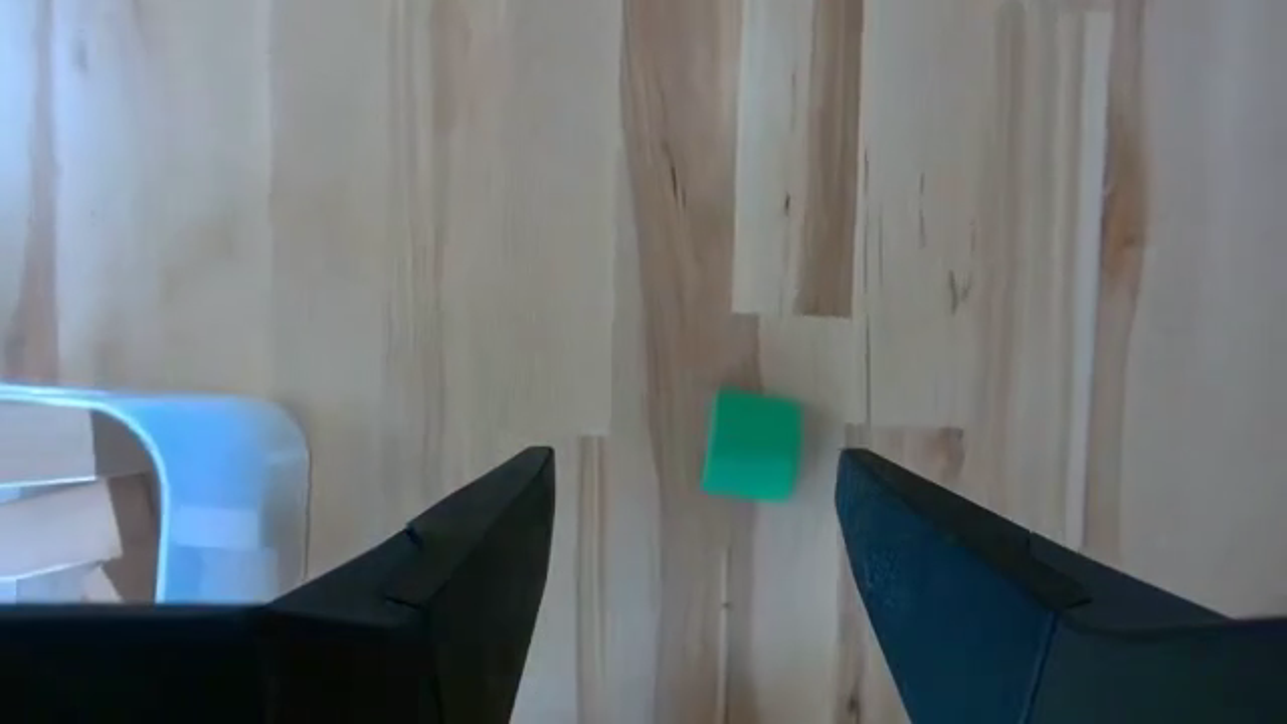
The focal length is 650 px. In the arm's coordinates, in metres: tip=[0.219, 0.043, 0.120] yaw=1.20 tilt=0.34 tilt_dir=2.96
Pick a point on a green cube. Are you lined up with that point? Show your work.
Green cube: pixel (751, 443)
Spot straight below the gripper: (701, 413)
Gap right in the image ≈ 0.018 m
Gap up in the image ≈ -0.009 m
Image right, in the arm's axes = (cos(yaw), sin(yaw)) = (cos(1.20), sin(1.20)) = (0.362, 0.932)
Image up, in the arm's axes = (-sin(yaw), cos(yaw)) = (-0.932, 0.362)
Move = gap right × image right + gap up × image up = 0.018 × (0.362, 0.932) + (-0.009) × (-0.932, 0.362) = (0.015, 0.014) m
New position = tip + move = (0.219, 0.043) + (0.015, 0.014) = (0.234, 0.057) m
Length of the move = √(0.015² + 0.014²) = 0.021 m
Lined up (within 0.02 m)? 0.021 ≥ 0.02, so no
